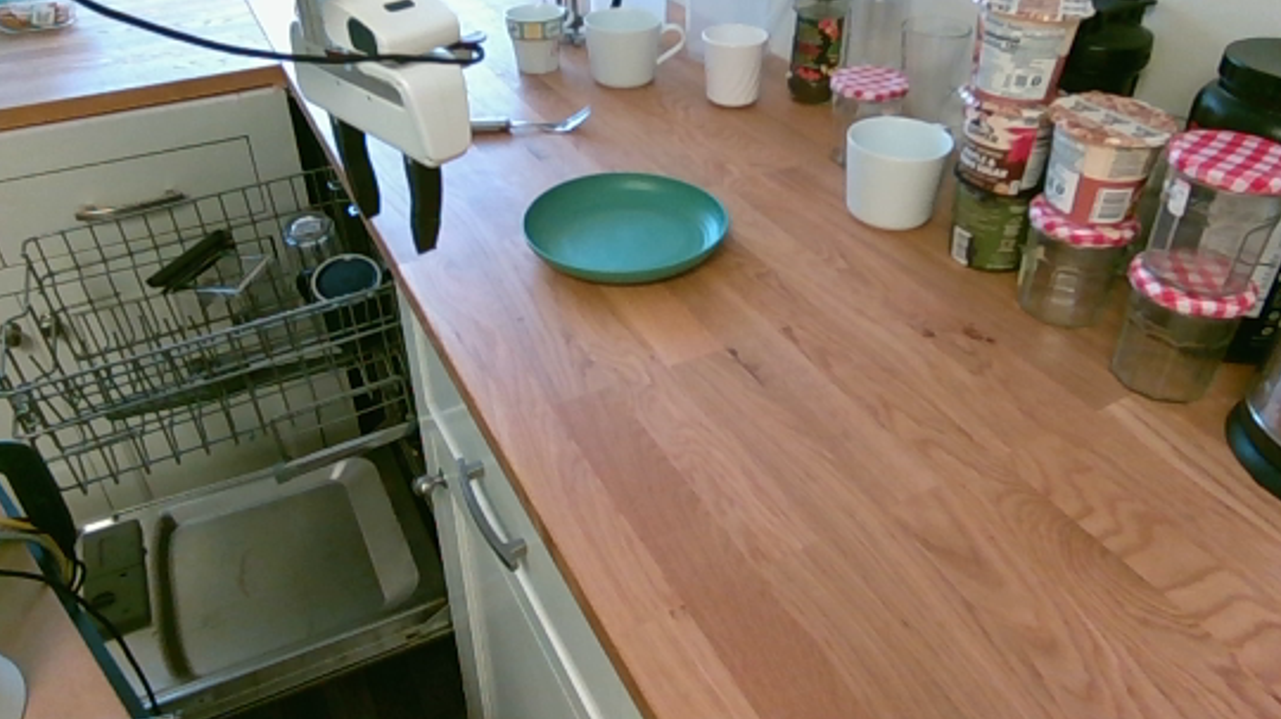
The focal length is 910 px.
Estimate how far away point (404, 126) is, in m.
0.67
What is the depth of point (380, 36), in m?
0.62
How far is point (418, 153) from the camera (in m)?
0.67
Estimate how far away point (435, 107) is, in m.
0.65
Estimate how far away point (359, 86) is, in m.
0.69
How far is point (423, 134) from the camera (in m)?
0.65
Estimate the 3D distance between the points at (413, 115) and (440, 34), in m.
0.06
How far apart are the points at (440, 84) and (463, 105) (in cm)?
2.5
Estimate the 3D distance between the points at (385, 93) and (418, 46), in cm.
6.2
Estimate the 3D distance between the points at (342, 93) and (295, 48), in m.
0.07
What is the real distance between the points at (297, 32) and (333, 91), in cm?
5.7
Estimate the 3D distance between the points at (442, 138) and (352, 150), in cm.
15.0
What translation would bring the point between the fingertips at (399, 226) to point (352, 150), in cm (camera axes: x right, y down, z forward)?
-3.6, -6.3, -1.5
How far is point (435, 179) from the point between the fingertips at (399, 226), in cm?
8.6
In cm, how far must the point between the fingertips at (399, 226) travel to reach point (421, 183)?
8.7
